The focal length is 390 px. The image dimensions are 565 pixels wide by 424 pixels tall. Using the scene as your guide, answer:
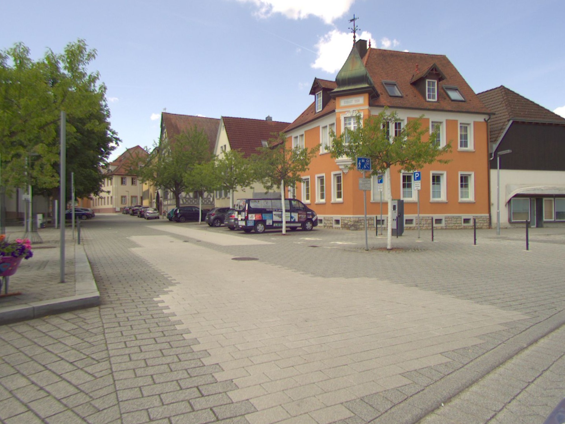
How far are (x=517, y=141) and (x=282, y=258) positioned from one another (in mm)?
24087

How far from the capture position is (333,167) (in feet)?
85.3

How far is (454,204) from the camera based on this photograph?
86.1 ft

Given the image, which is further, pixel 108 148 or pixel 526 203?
pixel 108 148

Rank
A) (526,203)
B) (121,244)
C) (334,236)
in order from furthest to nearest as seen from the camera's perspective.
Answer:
(526,203)
(334,236)
(121,244)

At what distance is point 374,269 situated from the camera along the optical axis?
913 centimetres

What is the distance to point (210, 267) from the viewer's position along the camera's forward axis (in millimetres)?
9069

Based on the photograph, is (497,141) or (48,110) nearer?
(48,110)

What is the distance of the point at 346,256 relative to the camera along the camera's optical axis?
11666mm

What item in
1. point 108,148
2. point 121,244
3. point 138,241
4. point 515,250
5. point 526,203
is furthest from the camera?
point 108,148

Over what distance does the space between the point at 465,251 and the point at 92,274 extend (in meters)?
11.0

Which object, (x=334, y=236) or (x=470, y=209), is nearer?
(x=334, y=236)

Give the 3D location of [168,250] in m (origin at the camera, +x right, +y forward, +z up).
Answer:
(-3.88, 13.07, -1.25)

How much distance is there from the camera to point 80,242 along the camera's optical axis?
15836mm

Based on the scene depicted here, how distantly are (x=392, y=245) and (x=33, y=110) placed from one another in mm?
11592

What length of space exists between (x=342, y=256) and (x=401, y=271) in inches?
119

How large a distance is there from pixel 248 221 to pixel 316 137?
9293 millimetres

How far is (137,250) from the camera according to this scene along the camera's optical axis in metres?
13.0

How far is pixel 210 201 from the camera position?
54022 mm

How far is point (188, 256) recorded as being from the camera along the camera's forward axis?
11243 millimetres

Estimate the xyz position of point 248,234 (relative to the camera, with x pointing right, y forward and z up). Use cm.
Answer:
(-184, 2112, -119)

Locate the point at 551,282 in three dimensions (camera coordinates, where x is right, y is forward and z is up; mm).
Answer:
(5172, 7746, -1300)

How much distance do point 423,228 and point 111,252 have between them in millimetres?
19104
